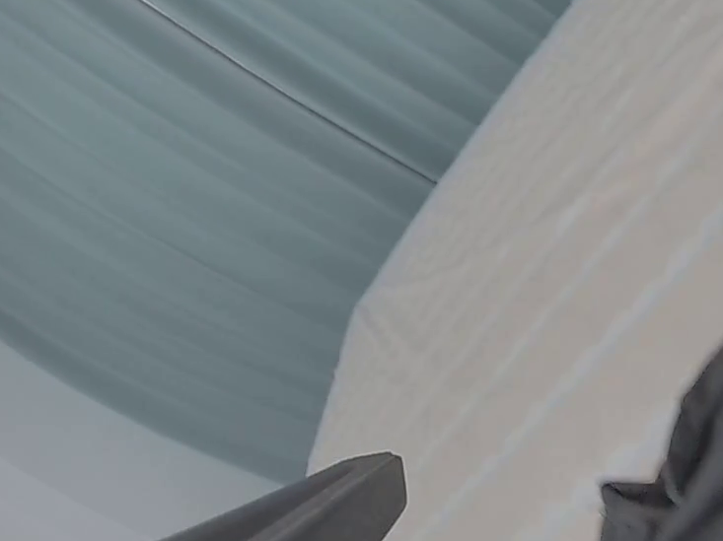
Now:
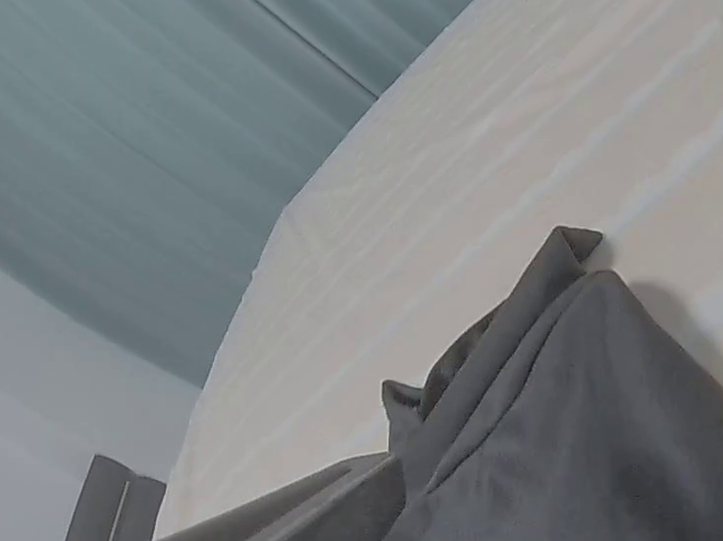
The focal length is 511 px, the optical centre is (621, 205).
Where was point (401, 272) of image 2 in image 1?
[513, 381]
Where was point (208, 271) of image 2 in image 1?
[286, 370]
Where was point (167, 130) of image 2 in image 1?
[230, 239]
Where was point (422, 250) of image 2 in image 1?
[532, 357]
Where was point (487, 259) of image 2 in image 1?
[615, 368]
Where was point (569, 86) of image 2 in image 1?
[660, 168]
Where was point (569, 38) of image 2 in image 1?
[644, 114]
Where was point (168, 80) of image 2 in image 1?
[225, 191]
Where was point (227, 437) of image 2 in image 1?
out of view
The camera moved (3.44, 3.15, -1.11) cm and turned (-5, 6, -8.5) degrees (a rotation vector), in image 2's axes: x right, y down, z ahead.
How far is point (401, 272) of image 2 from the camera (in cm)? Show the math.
Same point in image 1: (513, 381)
Lens distortion: too large to triangulate
Estimated depth ≈ 37.2 cm
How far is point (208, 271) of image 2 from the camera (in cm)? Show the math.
Same point in image 1: (286, 370)
Lens distortion: too large to triangulate
Estimated depth ≈ 154.8 cm
